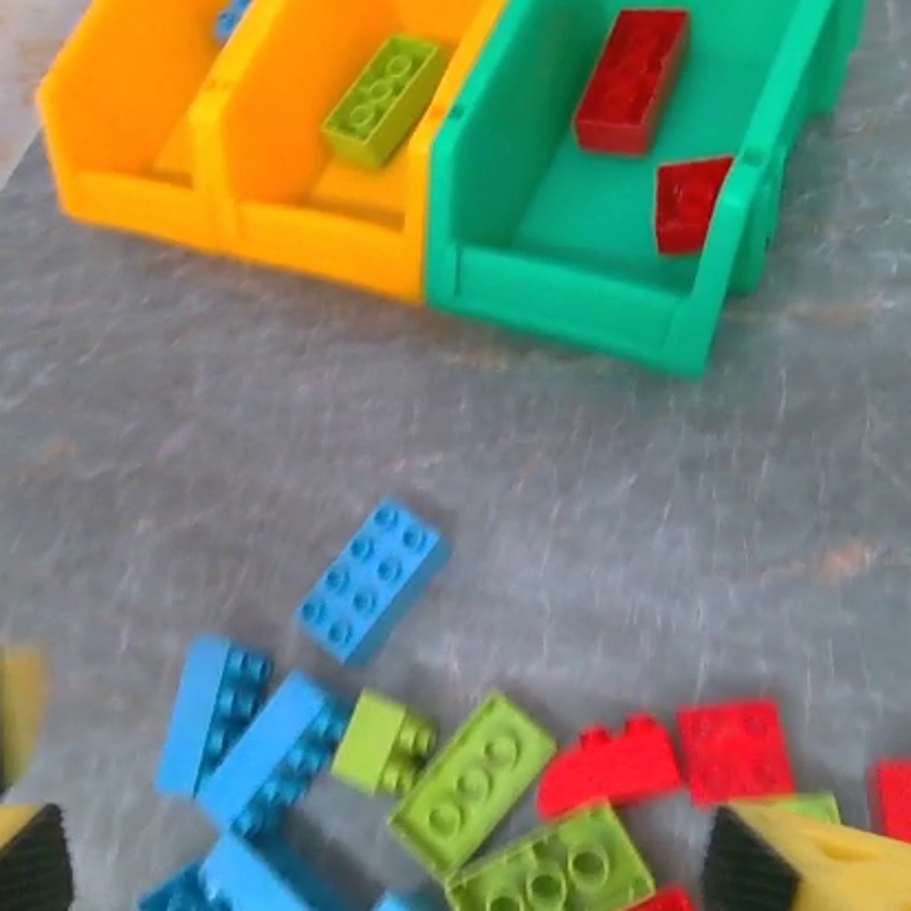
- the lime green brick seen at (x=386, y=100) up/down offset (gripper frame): 7 cm up.
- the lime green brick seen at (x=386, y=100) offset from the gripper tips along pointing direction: 41 cm.
